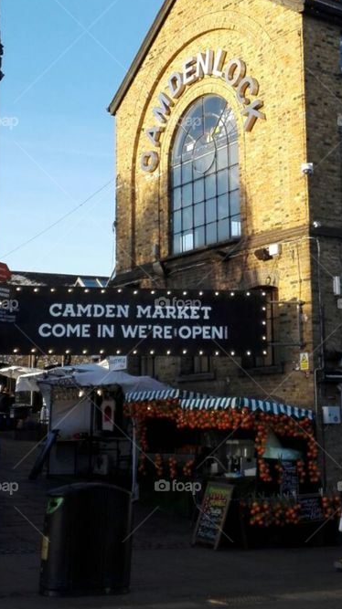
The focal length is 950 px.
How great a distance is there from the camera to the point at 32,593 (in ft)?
36.8

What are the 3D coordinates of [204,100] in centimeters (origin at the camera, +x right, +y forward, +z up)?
(80, 2250, 490)

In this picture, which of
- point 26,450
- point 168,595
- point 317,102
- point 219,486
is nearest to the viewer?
point 168,595

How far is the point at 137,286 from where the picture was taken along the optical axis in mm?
24557

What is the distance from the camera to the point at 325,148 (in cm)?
1909

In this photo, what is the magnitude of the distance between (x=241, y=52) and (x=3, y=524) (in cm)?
1134

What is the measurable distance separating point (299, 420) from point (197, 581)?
5577mm

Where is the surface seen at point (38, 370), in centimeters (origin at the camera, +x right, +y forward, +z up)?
(-375, 2741, -186)

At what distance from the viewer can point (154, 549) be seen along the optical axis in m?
15.4

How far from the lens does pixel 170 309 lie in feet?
59.7

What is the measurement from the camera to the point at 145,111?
24.7 meters

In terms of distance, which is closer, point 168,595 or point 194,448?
point 168,595

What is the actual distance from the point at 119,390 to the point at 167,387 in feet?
6.06

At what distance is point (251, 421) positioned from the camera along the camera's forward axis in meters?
16.7

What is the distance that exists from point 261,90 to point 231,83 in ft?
3.94

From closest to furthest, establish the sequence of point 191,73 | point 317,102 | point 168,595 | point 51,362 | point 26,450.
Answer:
point 168,595 < point 317,102 < point 191,73 < point 26,450 < point 51,362

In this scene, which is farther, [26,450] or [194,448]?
[26,450]

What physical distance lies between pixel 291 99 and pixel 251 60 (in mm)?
1999

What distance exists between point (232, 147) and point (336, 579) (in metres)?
11.2

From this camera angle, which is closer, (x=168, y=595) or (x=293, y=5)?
(x=168, y=595)

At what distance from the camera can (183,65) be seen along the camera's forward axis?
23.2 meters

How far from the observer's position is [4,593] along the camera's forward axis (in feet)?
36.8

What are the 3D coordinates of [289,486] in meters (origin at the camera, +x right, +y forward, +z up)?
(2.14, 17.15, -3.27)
